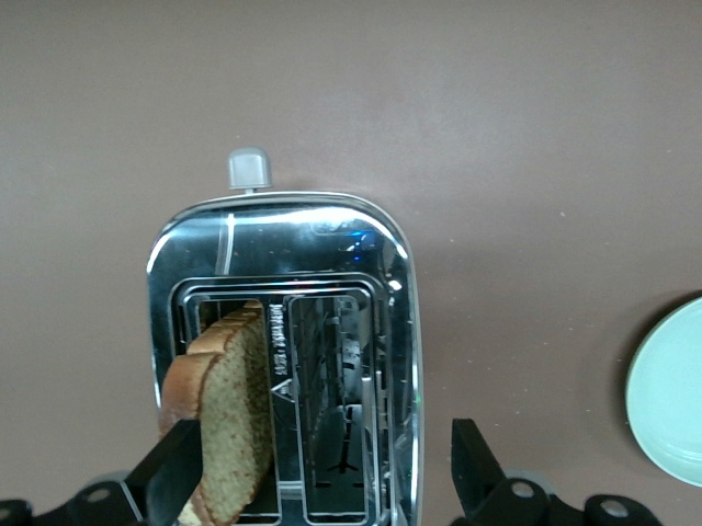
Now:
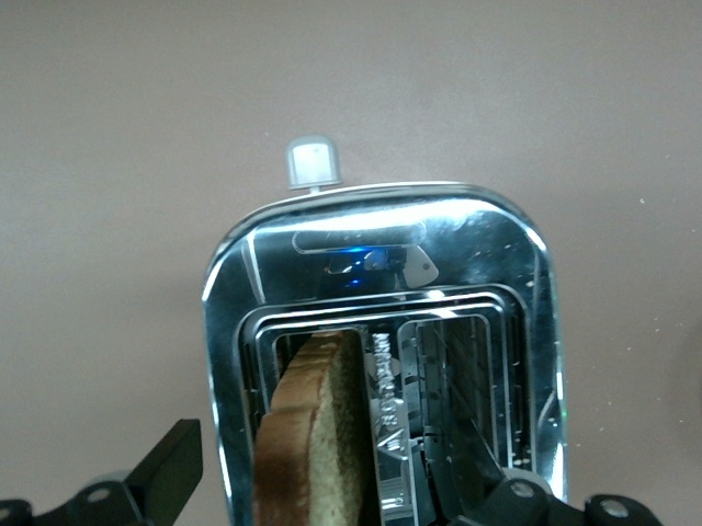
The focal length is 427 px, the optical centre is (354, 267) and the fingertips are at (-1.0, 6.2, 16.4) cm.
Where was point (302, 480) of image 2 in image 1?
[194, 400]
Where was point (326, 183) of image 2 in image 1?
[258, 186]
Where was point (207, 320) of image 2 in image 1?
[149, 286]
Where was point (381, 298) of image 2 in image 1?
[275, 278]
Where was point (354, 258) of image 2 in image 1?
[256, 246]
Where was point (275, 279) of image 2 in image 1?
[199, 259]
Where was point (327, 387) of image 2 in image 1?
[238, 343]
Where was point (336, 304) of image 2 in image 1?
[243, 280]
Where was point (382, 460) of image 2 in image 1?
[275, 402]
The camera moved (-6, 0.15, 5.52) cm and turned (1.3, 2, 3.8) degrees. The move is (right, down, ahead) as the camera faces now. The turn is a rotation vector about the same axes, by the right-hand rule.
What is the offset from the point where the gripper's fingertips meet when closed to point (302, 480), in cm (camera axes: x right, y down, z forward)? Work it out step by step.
Same point in image 1: (194, 400)
Lens distortion: small
Corrected for the turn = (194, 400) rotated by (-1.3, -2, -3.8) degrees = (185, 424)
Shift in x = 185 - 302 = -117 px
Pixels from centre = 185 - 354 = -169 px
Depth = (focal length * move right - pixels from centre * move ahead) / shift = (427 * (-6) - (-169) * 5.52) / (-117) = (-2562 - (-932.88)) / (-117) = -1629.12 / (-117) = 13.9 cm
Right of the camera = (x - centre x) * depth / focal length = (302 - 354) * 13.9 / 427 = -1.7 cm
Down from the camera = (y - centre y) * depth / focal length = (480 - 267) * 13.9 / 427 = 6.9 cm
From the fingertips = (right, down, depth) - fingertips = (-1.7, 6.9, 13.9) - (-1.0, 6.2, 16.4) = (-0.7, 0.7, -2.5) cm
Between the fingers? maybe
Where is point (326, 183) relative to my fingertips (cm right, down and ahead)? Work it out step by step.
Same point in image 1: (258, 186)
Lens distortion: small
Corrected for the turn = (258, 186) rotated by (-1.3, -2, -3.8) degrees = (238, 202)
Shift in x = 238 - 326 = -88 px
Pixels from centre = 238 - 354 = -116 px
Depth = (focal length * move right - pixels from centre * move ahead) / shift = (427 * (-6) - (-116) * 5.52) / (-88) = (-2562 - (-640.32)) / (-88) = -1921.68 / (-88) = 21.8 cm
Right of the camera = (x - centre x) * depth / focal length = (326 - 354) * 21.8 / 427 = -1.4 cm
Down from the camera = (y - centre y) * depth / focal length = (183 - 267) * 21.8 / 427 = -4.3 cm
From the fingertips = (right, down, depth) - fingertips = (-1.4, -4.3, 21.8) - (-1.0, 6.2, 16.4) = (-0.4, -10.5, 5.4) cm
Between the fingers? no
